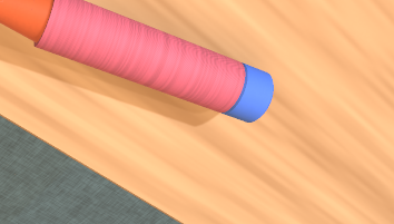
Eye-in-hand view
What's the distance from my viewpoint to the marker at pixel (111, 42)?
A) 844 mm
B) 285 mm
C) 490 mm
D) 165 mm
D)
How far does the camera sit from the spot at pixel (355, 197)?
A) 252 mm
B) 123 mm
C) 176 mm
A)
Tell me the distance from the viewpoint to the spot at pixel (345, 104).
A) 220 mm
B) 324 mm
C) 479 mm
A)
please estimate depth for the spot at pixel (121, 76)
A) 76 mm
B) 115 mm
C) 175 mm
D) 50 mm
C)
Need the camera-distance difference: the spot at pixel (316, 76) minus the spot at pixel (161, 88).
A) 11 mm
B) 7 mm
C) 30 mm
D) 18 mm
C)
Give me the depth of the spot at pixel (190, 144).
A) 356 mm
B) 81 mm
C) 132 mm
D) 217 mm
D)
Give me the direct distance from the marker at pixel (111, 42) to the spot at pixel (316, 76).
A) 79 mm
B) 38 mm
C) 167 mm
A)
